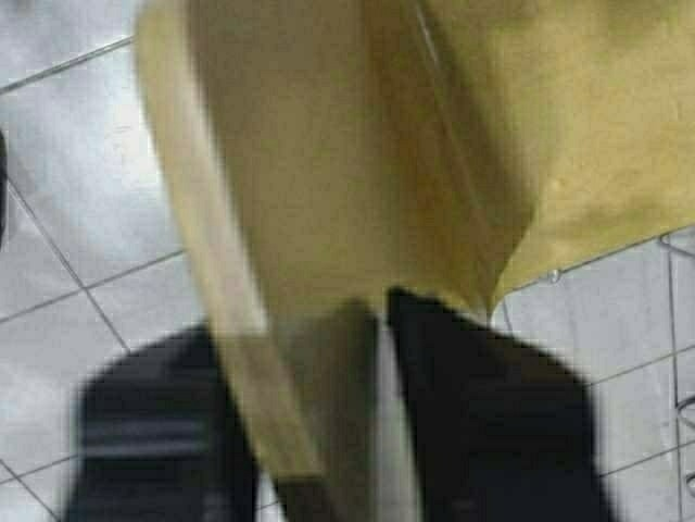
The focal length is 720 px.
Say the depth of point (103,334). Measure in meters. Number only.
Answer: 0.926
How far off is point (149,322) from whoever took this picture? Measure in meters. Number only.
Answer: 0.931
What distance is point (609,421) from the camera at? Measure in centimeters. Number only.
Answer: 119.9
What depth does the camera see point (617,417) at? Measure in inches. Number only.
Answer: 47.1
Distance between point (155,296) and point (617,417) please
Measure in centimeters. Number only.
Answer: 77.2
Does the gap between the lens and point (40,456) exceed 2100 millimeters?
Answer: nope
